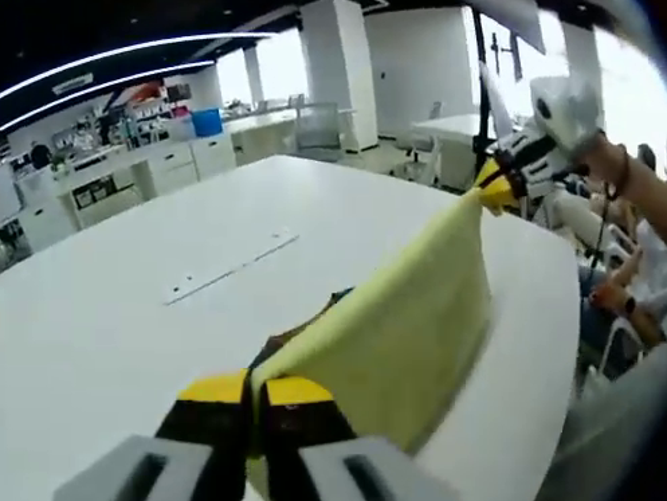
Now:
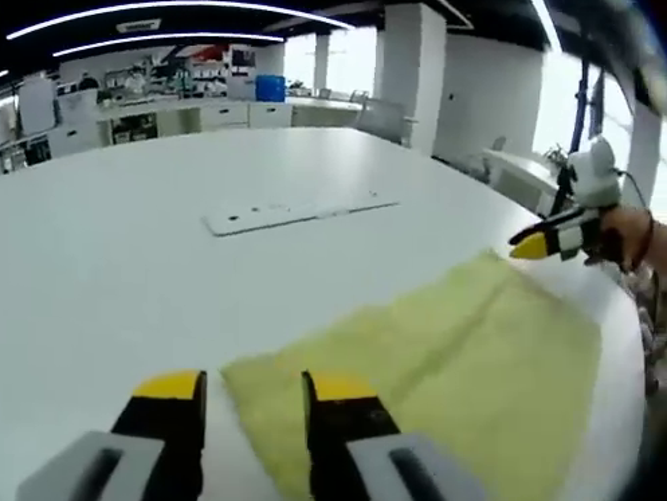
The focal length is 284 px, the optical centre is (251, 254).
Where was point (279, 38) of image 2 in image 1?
[209, 61]
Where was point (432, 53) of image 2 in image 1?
[354, 40]
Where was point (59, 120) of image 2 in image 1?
[24, 203]
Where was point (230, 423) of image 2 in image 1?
hidden
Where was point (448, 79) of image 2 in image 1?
[376, 60]
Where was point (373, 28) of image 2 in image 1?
[295, 30]
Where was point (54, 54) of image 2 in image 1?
[0, 128]
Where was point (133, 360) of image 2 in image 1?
[135, 388]
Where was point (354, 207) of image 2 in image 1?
[260, 253]
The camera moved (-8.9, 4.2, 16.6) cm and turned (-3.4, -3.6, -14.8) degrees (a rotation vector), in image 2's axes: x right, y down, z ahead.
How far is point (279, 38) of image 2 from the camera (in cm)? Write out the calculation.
Same point in image 1: (209, 61)
Lens distortion: too large to triangulate
Depth by eye ~ 523.8 cm
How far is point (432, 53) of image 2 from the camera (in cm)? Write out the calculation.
Same point in image 1: (354, 40)
Lens distortion: too large to triangulate
Depth by eye ~ 266.9 cm
